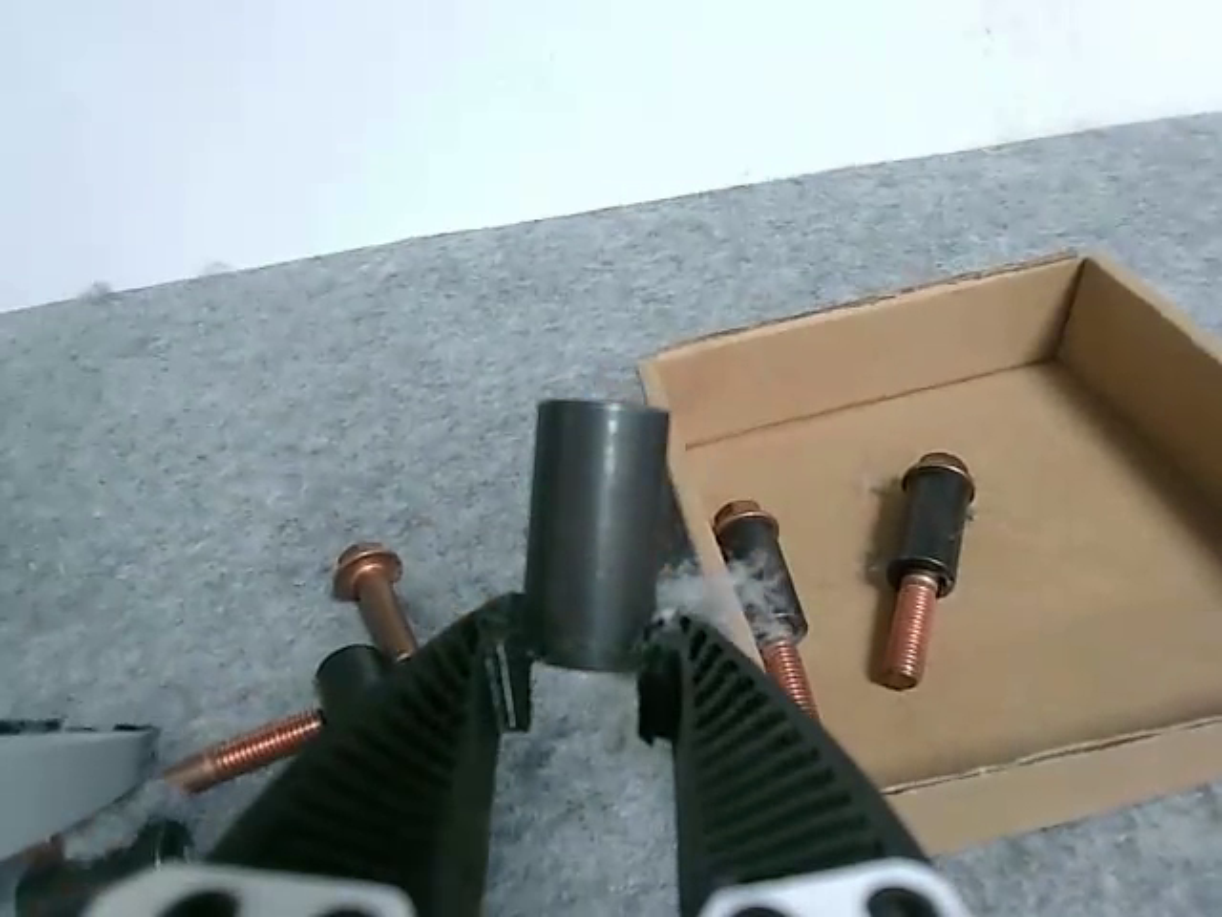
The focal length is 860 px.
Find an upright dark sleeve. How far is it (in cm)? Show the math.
Pixel: (594, 532)
Opposite edges: (584, 669), (606, 403)
Size in the image = √((606 - 584)² + (669 - 403)²) = 267 px
Actual size ≈ 3.8 cm
Distance = focal length · actual size / size in the image = 860 · 3.8 / 267 = 12.2 cm
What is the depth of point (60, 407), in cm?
37.2
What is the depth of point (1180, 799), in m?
0.19
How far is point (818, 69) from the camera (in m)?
0.41
